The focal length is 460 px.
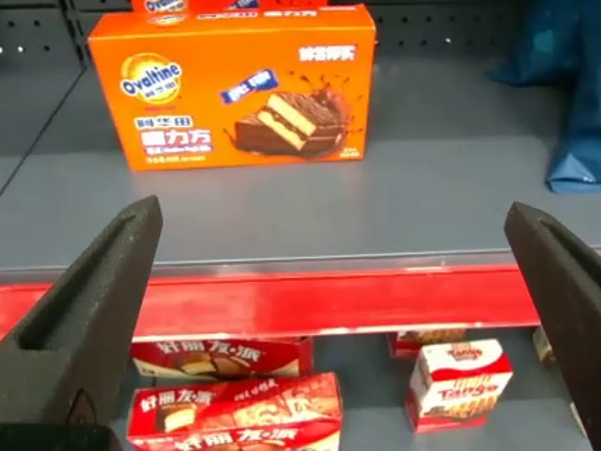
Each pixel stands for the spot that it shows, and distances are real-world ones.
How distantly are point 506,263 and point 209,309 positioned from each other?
186 millimetres

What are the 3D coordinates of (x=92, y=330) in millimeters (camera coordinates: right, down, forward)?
(-37, 19, 83)

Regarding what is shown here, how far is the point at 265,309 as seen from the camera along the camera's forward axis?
287 millimetres

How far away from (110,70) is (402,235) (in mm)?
209

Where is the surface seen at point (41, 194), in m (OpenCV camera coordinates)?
(-0.172, -0.021, 0.309)

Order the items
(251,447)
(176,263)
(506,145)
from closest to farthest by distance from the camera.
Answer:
(176,263) → (506,145) → (251,447)

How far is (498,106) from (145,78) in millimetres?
303

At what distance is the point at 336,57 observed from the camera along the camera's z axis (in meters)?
0.29

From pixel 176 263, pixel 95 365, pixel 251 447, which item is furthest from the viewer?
pixel 251 447

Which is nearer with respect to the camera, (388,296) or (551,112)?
(388,296)

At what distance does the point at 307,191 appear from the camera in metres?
0.32

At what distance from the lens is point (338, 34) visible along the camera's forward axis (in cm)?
28.1

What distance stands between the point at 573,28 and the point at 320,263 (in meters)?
0.33

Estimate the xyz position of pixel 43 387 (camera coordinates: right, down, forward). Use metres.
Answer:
(-0.038, 0.024, 0.069)

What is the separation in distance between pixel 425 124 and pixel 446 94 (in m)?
0.06

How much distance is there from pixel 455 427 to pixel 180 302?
0.46 meters

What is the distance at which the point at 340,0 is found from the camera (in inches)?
18.34

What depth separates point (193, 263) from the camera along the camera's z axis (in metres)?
0.28

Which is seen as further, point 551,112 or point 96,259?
point 551,112

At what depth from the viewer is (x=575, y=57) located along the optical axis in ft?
1.39

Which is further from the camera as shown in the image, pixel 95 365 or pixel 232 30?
pixel 232 30

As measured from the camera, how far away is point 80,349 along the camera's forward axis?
0.08 meters

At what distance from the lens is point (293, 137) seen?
33.1 cm
